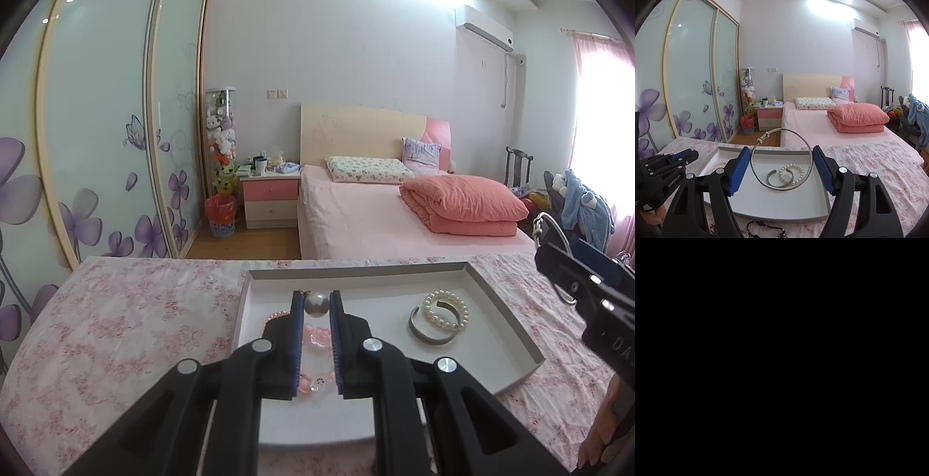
checking depth order, the spot at pixel (x=863, y=107) or the spot at pixel (x=834, y=56) nearer the camera? spot at pixel (x=863, y=107)
Please tell me the depth of the shallow white tray at pixel (x=820, y=198) as seen from the camera. (in millimeters) 195
Estimate depth: the spot at pixel (x=838, y=134). (in millimeters) 1028
which one closer to camera, the spot at pixel (x=850, y=75) or the spot at pixel (x=723, y=156)? spot at pixel (x=723, y=156)
need distance the shallow white tray at pixel (x=820, y=198) to the spot at pixel (x=718, y=54)
(in millimeters) 1867
What's the depth to the spot at pixel (x=718, y=54)? (in millimeters) 1278
